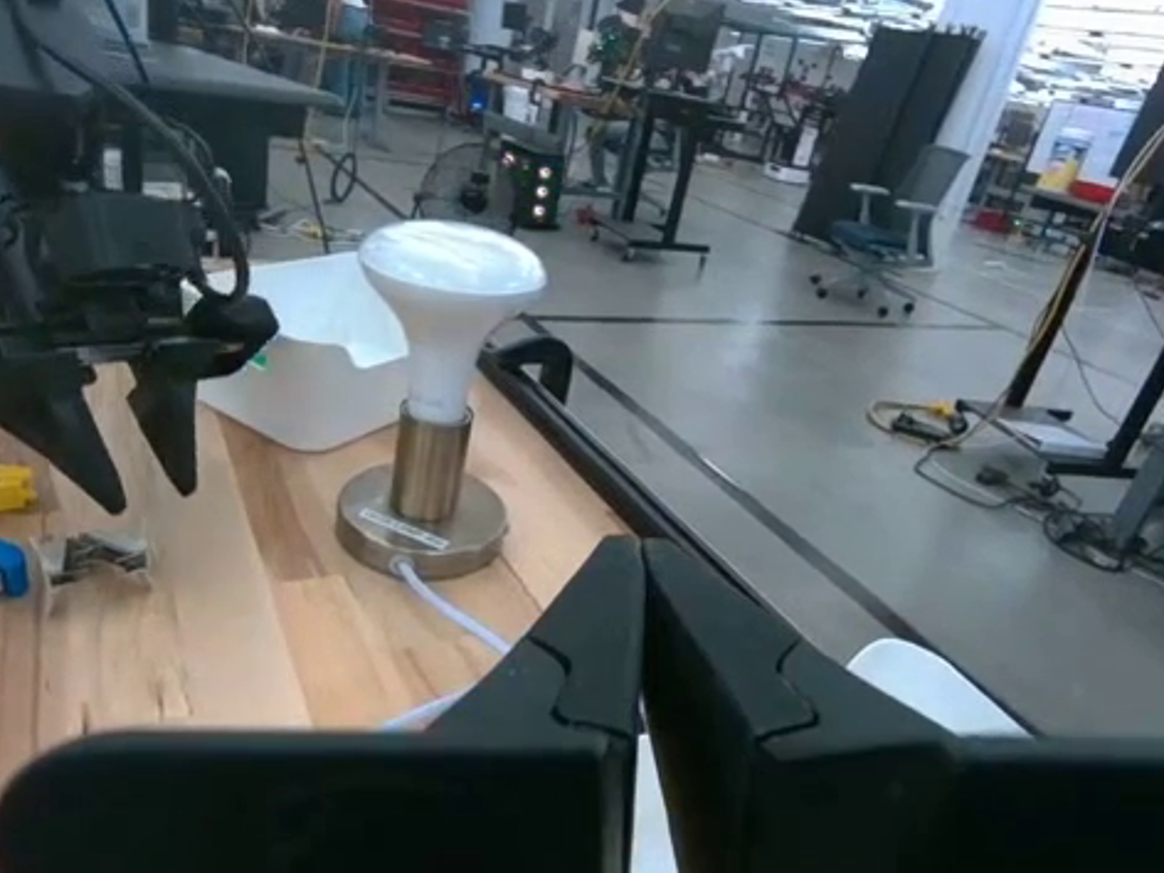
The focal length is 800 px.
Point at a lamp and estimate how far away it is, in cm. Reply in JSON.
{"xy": [454, 277], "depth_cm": 37.7}
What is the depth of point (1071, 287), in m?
2.98
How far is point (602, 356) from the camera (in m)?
3.34
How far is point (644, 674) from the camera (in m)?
0.09
